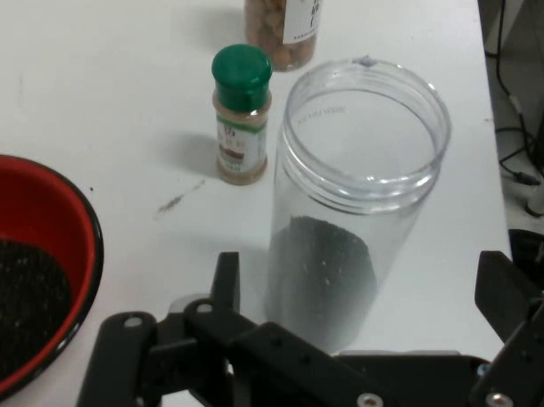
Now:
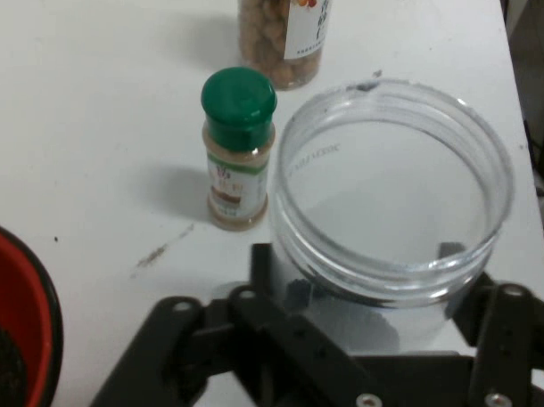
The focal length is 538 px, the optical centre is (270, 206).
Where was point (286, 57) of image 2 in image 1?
[285, 42]
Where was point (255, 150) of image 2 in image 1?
[254, 112]
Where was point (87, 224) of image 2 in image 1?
[117, 179]
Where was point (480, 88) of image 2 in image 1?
[454, 71]
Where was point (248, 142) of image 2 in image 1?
[249, 105]
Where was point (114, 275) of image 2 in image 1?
[139, 219]
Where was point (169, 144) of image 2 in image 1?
[185, 116]
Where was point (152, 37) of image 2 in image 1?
[171, 27]
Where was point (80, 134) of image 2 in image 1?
[110, 106]
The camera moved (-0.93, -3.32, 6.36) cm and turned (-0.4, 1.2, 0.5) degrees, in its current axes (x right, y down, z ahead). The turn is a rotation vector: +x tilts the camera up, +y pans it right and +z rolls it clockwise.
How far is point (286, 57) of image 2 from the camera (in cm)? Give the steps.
In image 1: (285, 42)
Lens distortion: small
Without the rotation = (285, 42) rotated by (0.4, -1.2, -0.5) degrees = (272, 38)
Shift in y = 38 - 57 = -19 px
Pixels from centre = 38 - 206 = -168 px
Depth = (focal length * move down - pixels from centre * move ahead) / shift = (538 * (-3.32) - (-168) * 6.36) / (-19) = (-1786.16 - (-1068.48)) / (-19) = -717.68 / (-19) = 37.8 cm
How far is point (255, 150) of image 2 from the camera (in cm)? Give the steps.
In image 1: (254, 112)
Lens distortion: small
Without the rotation = (254, 112) rotated by (0.4, -1.2, -0.5) degrees = (242, 108)
Shift in y = 108 - 150 = -42 px
Pixels from centre = 108 - 206 = -98 px
Depth = (focal length * move down - pixels from centre * move ahead) / shift = (538 * (-3.32) - (-98) * 6.36) / (-42) = (-1786.16 - (-623.28)) / (-42) = -1162.88 / (-42) = 27.7 cm
